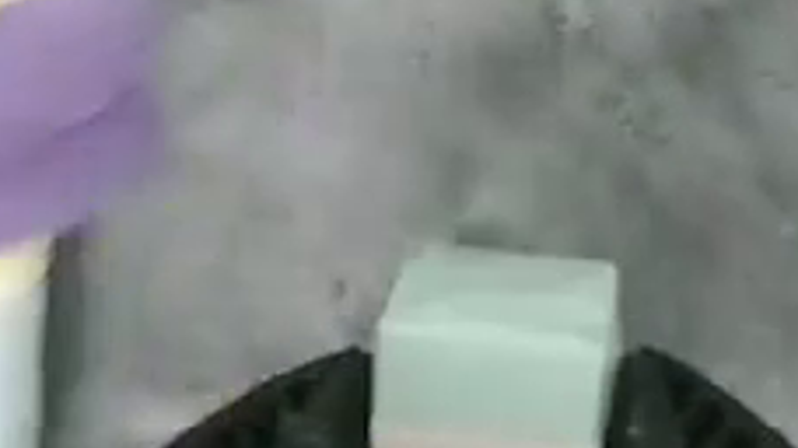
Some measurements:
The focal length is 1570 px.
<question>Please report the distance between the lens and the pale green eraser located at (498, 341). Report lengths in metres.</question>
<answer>0.118 metres</answer>
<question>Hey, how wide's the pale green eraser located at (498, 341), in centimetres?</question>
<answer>1.8 centimetres</answer>
